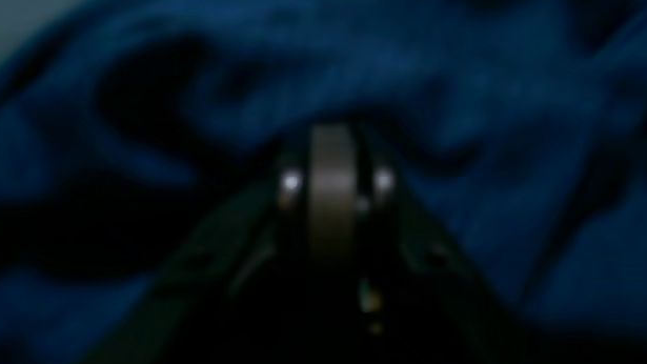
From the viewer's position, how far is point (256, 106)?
15.5 cm

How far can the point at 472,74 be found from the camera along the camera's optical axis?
6.78 inches

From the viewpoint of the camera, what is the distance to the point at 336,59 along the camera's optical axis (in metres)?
0.163

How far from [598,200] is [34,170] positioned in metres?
0.155

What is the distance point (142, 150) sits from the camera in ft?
0.441

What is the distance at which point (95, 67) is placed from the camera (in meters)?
0.139

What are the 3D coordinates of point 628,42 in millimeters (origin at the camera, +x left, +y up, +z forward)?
(-98, 44, 185)

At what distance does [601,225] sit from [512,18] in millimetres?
69

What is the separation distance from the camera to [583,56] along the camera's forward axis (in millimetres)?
181

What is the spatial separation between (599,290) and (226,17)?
13.2 centimetres

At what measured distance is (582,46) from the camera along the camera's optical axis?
18.2cm

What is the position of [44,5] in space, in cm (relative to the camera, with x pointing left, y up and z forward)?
(7.3, 4.6, 15.4)

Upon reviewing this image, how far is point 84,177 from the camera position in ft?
0.425

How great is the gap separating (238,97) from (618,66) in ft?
0.392

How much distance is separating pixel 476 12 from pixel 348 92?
0.050 meters

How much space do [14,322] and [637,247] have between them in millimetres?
171

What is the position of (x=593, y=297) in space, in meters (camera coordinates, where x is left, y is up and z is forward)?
(-0.080, -0.034, 0.165)

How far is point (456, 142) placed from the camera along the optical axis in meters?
0.167
